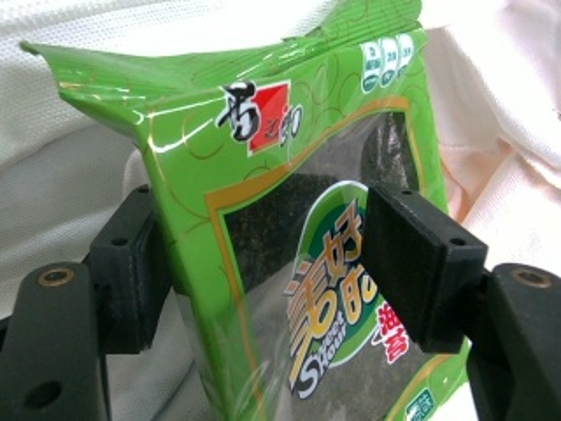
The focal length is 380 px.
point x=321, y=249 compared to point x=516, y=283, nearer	point x=516, y=283
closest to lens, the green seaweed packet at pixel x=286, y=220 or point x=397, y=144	the green seaweed packet at pixel x=286, y=220
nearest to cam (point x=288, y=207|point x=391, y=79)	point x=288, y=207
